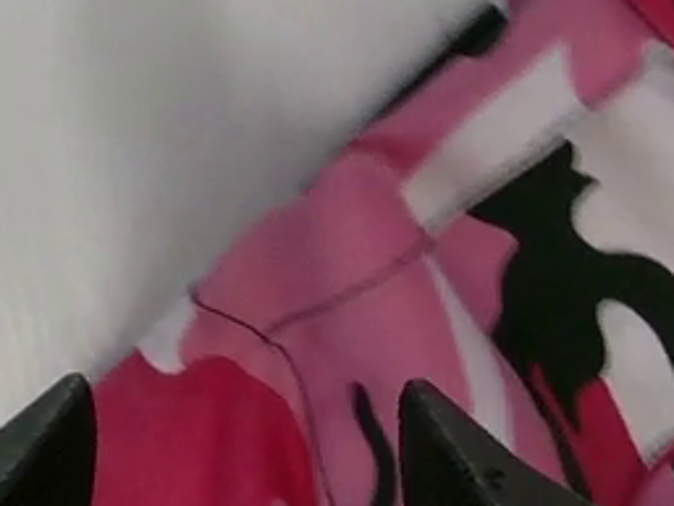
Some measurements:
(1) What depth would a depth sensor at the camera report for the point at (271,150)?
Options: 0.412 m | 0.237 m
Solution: 0.237 m
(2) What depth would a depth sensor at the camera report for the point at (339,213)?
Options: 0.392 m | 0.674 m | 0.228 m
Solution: 0.228 m
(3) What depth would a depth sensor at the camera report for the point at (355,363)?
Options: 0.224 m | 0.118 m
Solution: 0.224 m
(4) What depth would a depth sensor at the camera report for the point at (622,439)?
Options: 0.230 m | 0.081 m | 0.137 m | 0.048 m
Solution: 0.230 m
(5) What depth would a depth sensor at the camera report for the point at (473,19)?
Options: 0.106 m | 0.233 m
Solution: 0.233 m
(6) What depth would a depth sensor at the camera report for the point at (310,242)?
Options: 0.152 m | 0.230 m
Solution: 0.230 m
